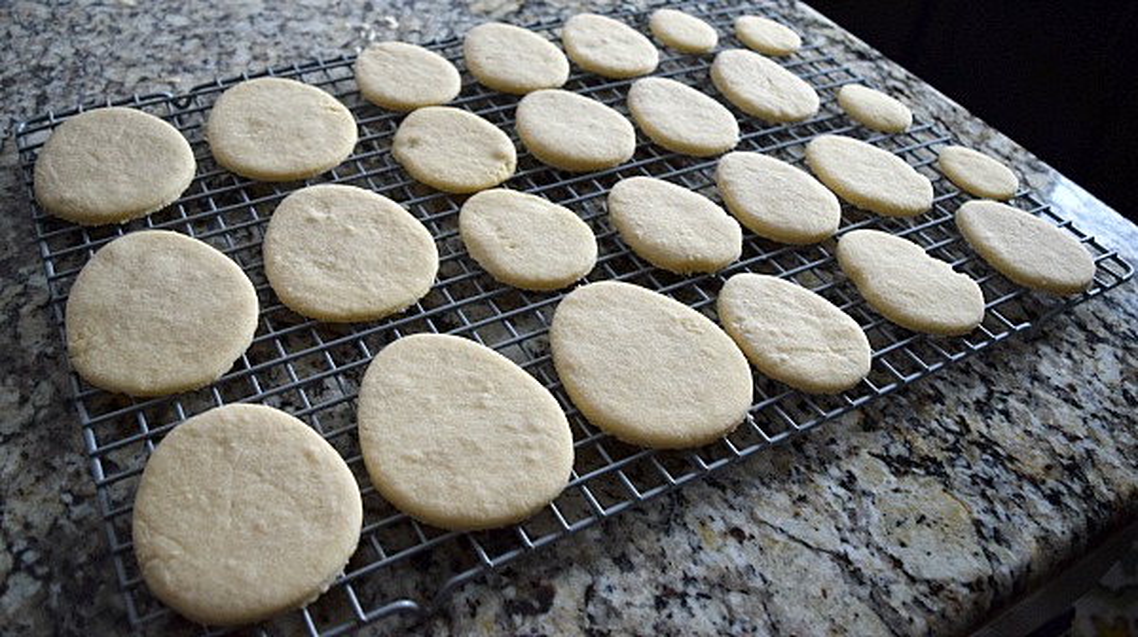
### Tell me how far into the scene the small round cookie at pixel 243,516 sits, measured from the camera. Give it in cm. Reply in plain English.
Roughly 35.3 cm from the viewpoint.

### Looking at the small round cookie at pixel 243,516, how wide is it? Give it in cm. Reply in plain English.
6.8 cm wide.

